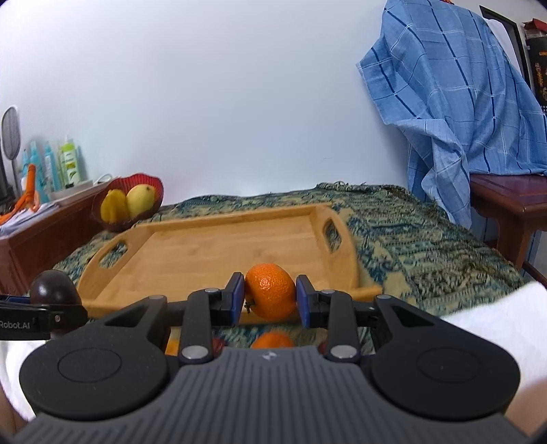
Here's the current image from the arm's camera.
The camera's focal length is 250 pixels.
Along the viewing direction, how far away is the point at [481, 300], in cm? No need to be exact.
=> 19 centimetres
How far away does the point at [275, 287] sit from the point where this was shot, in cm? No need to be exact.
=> 13 centimetres
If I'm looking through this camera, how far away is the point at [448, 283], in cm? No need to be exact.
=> 23 centimetres
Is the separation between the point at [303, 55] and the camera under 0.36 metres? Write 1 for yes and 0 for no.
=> 0
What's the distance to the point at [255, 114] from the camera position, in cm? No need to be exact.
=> 73 centimetres
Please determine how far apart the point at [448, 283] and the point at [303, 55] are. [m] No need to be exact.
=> 0.72 metres
